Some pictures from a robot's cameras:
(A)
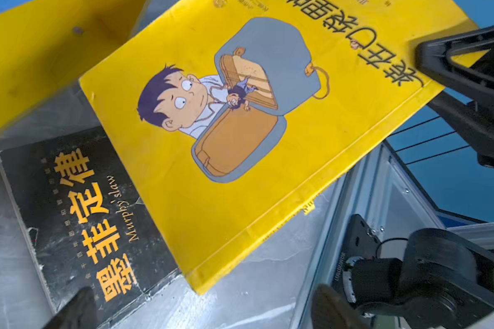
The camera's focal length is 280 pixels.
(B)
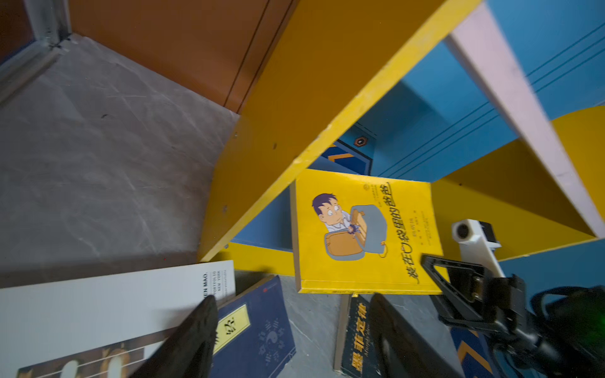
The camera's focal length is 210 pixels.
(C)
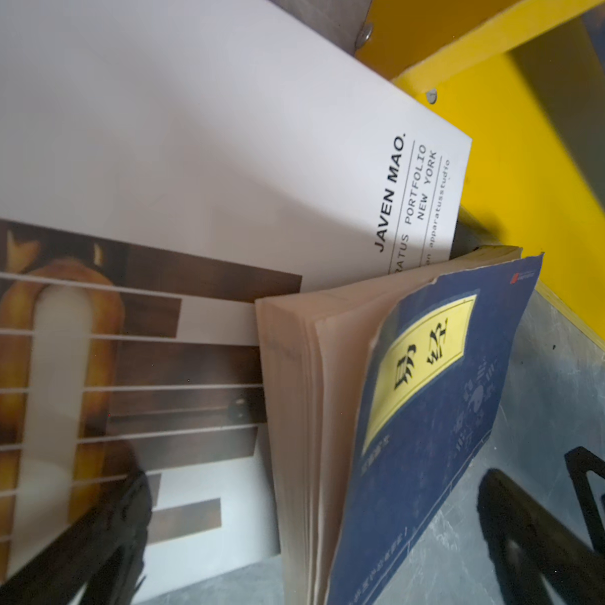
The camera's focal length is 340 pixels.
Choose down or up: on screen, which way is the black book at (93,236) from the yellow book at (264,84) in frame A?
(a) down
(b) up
a
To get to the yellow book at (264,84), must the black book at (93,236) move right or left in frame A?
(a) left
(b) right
b
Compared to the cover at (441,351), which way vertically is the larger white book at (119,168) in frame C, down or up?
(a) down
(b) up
b
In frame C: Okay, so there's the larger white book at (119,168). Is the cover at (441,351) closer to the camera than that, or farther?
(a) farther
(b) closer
a
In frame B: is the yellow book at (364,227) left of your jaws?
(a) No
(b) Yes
a
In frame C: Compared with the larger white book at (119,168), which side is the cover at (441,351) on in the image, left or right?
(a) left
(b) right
b
